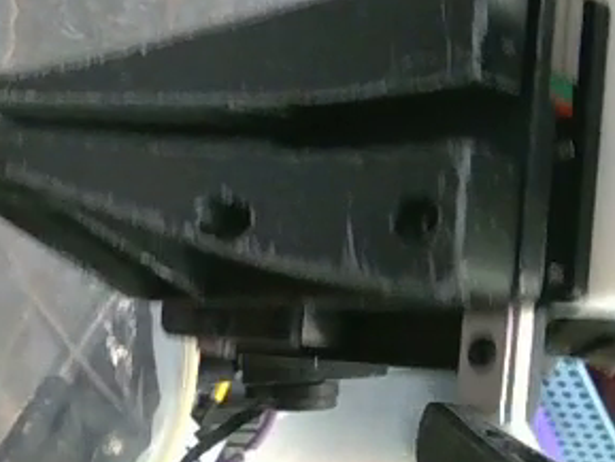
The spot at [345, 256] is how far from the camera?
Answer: 14.5 centimeters.
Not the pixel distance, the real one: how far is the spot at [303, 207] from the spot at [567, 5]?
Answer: Just about 5.0 centimeters.
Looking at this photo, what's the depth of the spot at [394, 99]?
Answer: Its depth is about 14.9 centimeters.
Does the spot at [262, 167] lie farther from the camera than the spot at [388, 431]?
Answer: no
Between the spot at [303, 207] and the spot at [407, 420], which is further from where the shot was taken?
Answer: The spot at [407, 420] is farther.
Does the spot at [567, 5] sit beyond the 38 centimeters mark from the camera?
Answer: no
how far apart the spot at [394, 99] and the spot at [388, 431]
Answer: Just about 61.3 centimeters.
